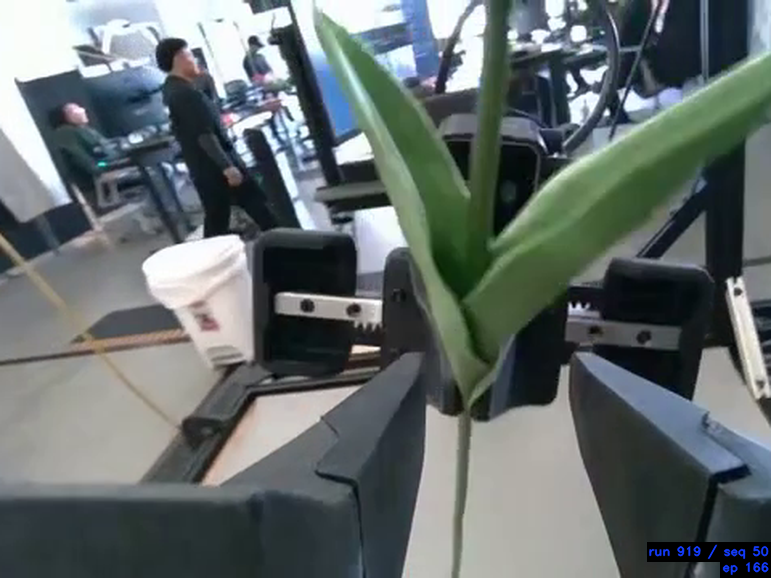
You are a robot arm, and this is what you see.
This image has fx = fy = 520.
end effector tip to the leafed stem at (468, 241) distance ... 32 millimetres
